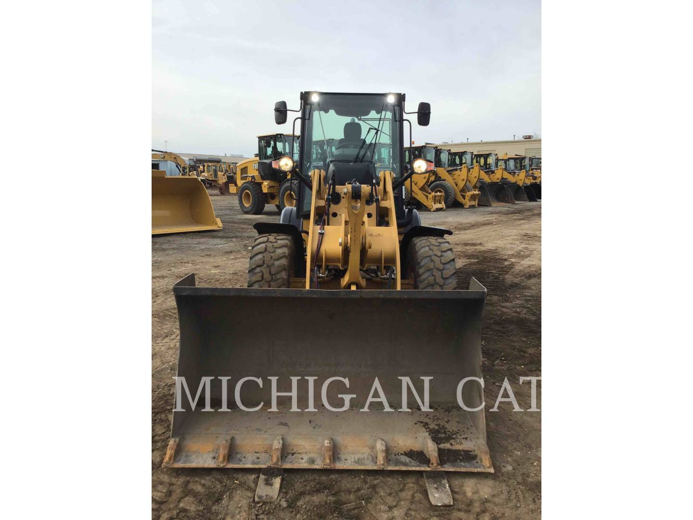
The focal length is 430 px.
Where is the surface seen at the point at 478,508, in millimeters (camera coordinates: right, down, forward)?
(678, 1276, 2230)

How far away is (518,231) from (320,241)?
10433 millimetres

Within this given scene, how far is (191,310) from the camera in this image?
110 inches

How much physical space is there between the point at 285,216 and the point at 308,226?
0.40 metres

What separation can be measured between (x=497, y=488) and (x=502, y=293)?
3.93 meters

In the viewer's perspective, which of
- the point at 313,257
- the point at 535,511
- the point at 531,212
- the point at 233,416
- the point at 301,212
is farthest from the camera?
the point at 531,212

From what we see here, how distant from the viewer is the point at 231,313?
288 cm

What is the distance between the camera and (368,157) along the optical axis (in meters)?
4.71

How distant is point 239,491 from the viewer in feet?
7.59

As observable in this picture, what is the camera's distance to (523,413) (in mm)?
3082

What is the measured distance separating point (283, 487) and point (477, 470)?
1075 millimetres

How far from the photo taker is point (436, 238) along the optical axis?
3828 mm

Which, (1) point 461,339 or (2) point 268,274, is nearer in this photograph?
(1) point 461,339

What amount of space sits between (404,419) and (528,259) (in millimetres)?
6768

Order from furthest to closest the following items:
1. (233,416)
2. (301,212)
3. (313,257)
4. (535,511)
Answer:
(301,212) → (313,257) → (233,416) → (535,511)

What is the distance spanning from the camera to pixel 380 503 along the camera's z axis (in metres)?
2.25

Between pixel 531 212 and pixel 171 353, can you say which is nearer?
pixel 171 353

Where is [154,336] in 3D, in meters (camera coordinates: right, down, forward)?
(-1.87, 0.74, 4.23)

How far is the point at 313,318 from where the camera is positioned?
9.50 ft

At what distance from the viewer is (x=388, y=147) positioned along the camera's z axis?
15.6 feet

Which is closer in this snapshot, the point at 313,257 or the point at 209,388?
the point at 209,388

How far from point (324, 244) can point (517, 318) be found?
2.66 m

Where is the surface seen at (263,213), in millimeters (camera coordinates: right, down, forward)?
(-3206, -1812, 16781)
